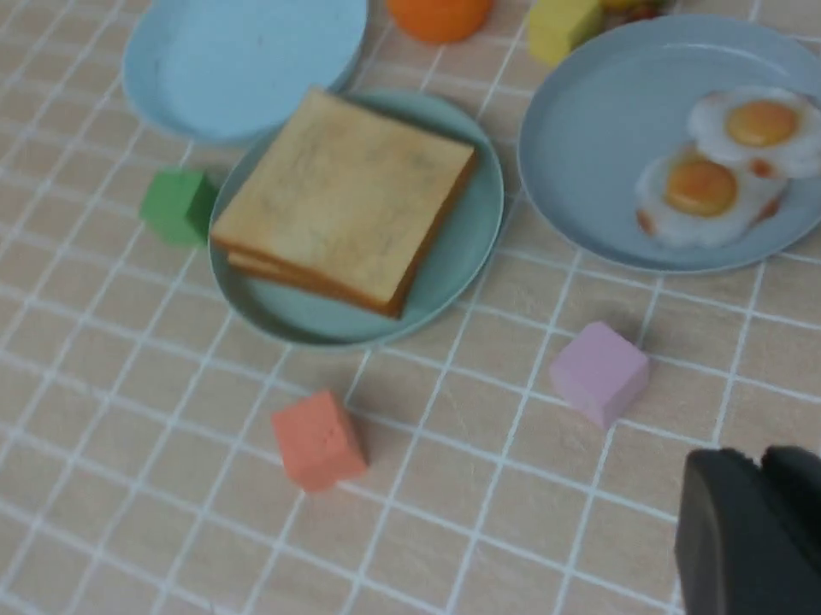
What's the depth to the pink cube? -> 37.8 cm
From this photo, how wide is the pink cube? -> 4.3 cm
